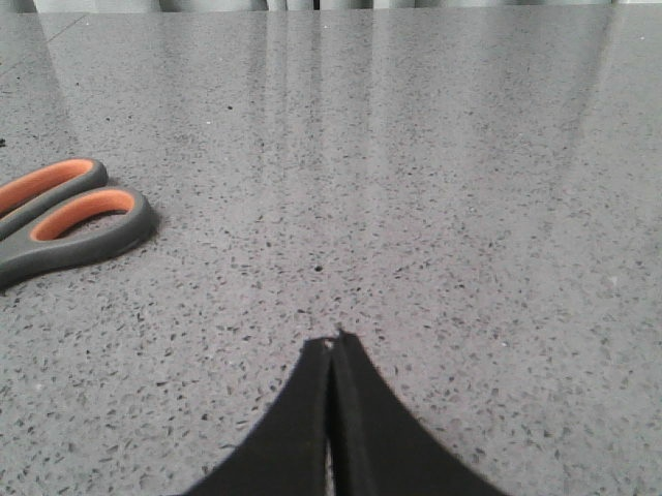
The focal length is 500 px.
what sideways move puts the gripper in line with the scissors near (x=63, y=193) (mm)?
124 left

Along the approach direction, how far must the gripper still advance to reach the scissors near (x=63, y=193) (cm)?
13.1

